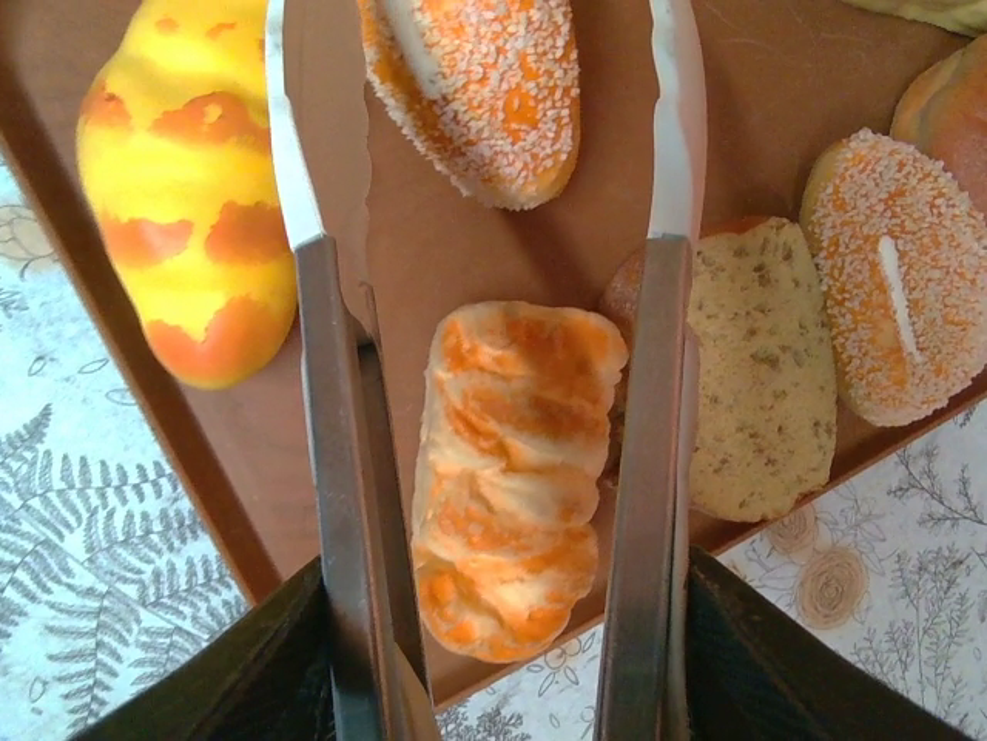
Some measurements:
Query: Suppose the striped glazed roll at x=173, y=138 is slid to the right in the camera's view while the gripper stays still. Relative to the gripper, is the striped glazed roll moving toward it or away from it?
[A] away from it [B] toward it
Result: B
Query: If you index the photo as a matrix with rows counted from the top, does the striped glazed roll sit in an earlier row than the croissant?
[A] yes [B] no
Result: A
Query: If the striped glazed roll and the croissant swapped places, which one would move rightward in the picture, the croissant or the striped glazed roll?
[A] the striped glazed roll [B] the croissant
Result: A
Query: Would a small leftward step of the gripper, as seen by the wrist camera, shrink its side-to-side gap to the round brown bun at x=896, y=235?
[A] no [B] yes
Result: A
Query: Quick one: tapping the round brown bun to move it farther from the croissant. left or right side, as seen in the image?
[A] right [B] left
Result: B
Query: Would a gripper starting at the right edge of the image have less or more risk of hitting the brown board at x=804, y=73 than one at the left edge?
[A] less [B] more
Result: B
